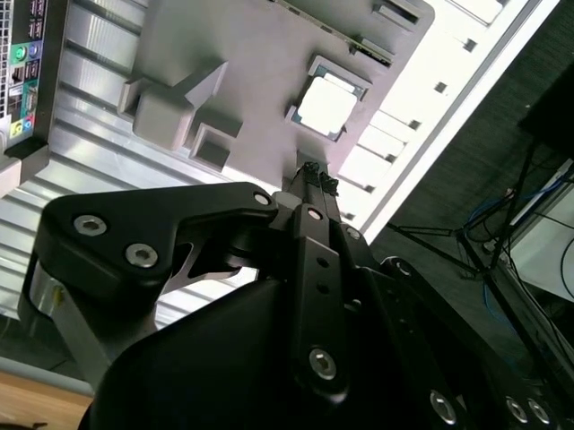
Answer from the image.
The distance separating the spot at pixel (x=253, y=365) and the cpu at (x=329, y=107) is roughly 11.2 inches.
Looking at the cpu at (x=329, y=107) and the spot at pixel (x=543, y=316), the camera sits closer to the cpu at (x=329, y=107).
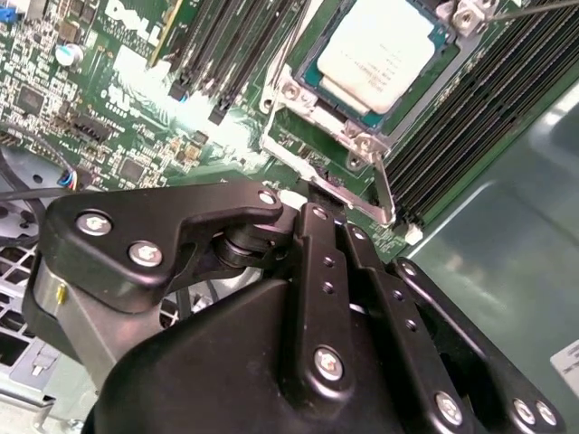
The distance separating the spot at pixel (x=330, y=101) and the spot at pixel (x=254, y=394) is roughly 5.8 inches.
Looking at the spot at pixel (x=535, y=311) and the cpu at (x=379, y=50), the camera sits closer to the spot at pixel (x=535, y=311).
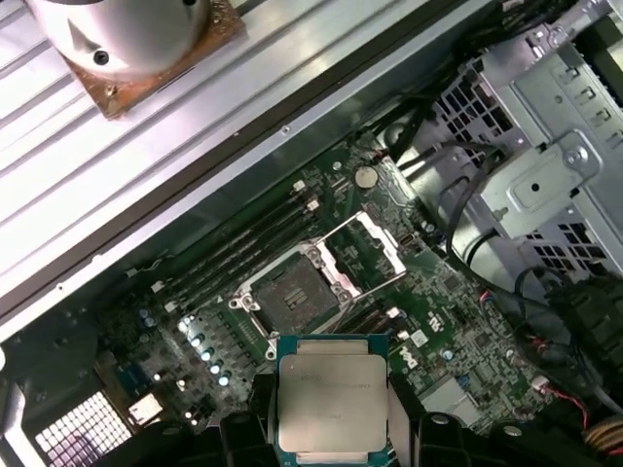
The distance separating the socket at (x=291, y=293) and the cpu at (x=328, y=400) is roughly 7.6 inches.
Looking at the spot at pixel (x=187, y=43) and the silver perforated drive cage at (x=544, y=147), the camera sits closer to the silver perforated drive cage at (x=544, y=147).
